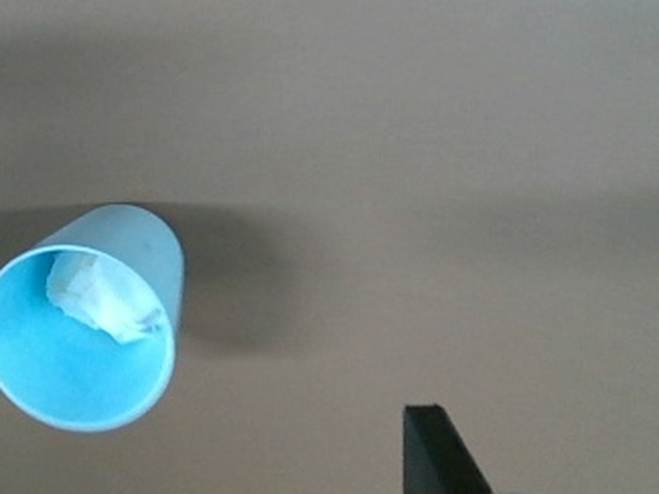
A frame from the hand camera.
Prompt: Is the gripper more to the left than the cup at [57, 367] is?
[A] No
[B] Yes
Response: A

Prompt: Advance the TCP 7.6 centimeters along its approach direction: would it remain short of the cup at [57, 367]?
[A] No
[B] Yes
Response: B

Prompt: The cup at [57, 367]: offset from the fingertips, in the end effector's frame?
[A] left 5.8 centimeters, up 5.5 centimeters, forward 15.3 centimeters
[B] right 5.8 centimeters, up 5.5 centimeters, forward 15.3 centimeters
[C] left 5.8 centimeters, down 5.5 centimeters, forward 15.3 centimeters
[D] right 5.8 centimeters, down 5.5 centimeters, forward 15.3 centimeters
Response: C

